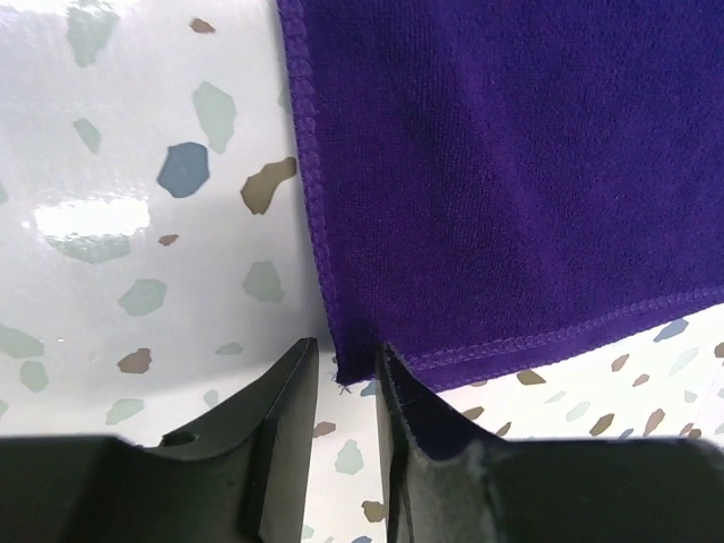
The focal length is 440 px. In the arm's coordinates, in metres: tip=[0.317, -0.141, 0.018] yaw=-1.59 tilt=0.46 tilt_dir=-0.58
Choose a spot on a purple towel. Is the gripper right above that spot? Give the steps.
Purple towel: at (511, 158)
Going straight down, the gripper lands at: (343, 344)
Gap right in the picture ≈ 0.055 m
Gap up in the picture ≈ 0.059 m
Picture right, in the arm's axes = (cos(yaw), sin(yaw)) = (cos(-1.59), sin(-1.59)) = (-0.019, -1.000)
Picture up, in the arm's axes = (-sin(yaw), cos(yaw)) = (1.000, -0.019)
Move = gap right * picture right + gap up * picture up = 0.055 * (-0.019, -1.000) + 0.059 * (1.000, -0.019) = (0.058, -0.056) m
Goal = tip + move = (0.317, -0.141) + (0.058, -0.056) = (0.375, -0.197) m
Distance to move = sqrt(0.058^2 + (-0.056)^2) = 0.081 m
Lined up (within 0.02 m)? 0.081 >= 0.02, so no
